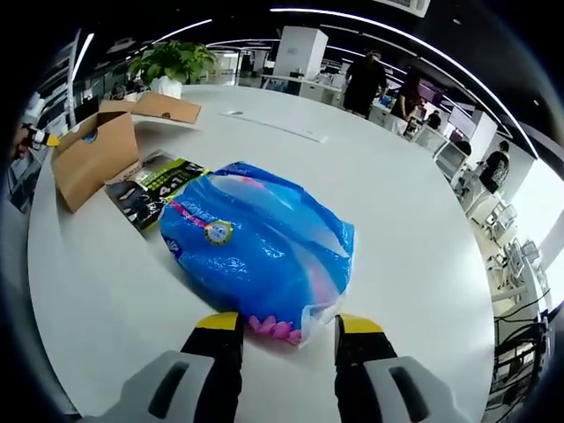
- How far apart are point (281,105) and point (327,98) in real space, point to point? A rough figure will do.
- 280 cm
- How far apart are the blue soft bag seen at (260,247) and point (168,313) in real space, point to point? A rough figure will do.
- 9 cm
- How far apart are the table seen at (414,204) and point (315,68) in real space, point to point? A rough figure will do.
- 603 cm
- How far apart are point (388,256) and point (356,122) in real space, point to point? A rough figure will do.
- 65 cm
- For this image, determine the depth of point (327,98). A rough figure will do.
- 262 cm
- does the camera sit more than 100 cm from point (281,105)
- No
